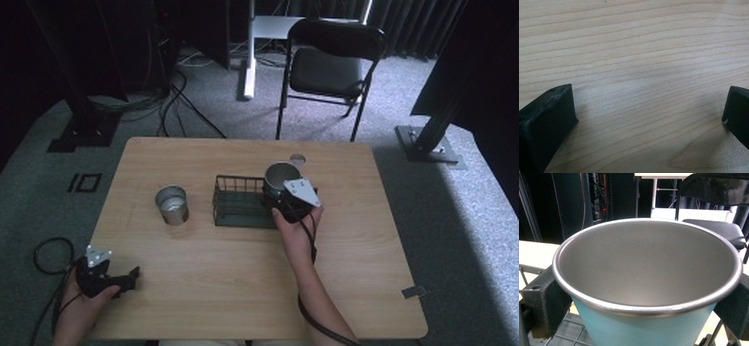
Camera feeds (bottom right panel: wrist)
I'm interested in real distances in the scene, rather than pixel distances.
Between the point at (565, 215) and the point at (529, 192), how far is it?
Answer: About 30.2 centimetres
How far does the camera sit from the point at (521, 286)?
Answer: About 28.5 centimetres
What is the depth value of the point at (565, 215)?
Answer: About 127.9 centimetres
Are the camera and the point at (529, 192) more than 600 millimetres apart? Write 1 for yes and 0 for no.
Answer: 1
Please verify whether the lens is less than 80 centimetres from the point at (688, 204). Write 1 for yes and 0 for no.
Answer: 0
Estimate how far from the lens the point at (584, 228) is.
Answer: About 135.9 centimetres
